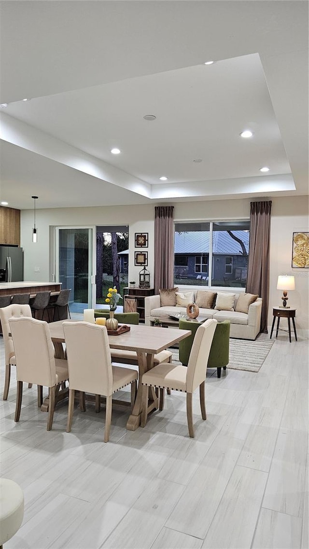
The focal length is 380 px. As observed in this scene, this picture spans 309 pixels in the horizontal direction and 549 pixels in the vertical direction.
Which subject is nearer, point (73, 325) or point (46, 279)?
point (73, 325)

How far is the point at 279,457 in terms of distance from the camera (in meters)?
2.75

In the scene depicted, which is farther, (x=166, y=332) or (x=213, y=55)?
(x=166, y=332)

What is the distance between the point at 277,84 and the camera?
268 cm

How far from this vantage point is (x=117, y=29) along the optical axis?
6.67ft

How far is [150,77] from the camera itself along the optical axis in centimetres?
320

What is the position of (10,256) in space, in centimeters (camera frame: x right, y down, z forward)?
(-345, -42, 913)

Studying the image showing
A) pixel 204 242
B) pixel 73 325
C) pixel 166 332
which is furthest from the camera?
pixel 204 242

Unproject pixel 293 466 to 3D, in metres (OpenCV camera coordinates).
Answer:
(0.96, 1.33, 2.63)

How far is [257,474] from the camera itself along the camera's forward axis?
252cm

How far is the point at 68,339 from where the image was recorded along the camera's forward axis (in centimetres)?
300

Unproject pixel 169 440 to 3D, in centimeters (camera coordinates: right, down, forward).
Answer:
(12, 129, 296)

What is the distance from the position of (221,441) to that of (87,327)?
4.47 feet

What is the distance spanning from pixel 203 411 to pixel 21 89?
9.73ft

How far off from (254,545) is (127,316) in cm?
315

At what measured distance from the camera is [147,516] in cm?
207

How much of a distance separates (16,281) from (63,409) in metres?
6.57

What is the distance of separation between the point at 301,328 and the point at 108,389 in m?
5.37

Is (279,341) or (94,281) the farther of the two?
(94,281)

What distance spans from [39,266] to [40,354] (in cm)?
705

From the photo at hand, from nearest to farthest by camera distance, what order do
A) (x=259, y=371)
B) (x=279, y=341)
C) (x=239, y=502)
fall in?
(x=239, y=502) → (x=259, y=371) → (x=279, y=341)

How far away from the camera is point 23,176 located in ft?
19.1

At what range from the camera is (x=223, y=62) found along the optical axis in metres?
2.92
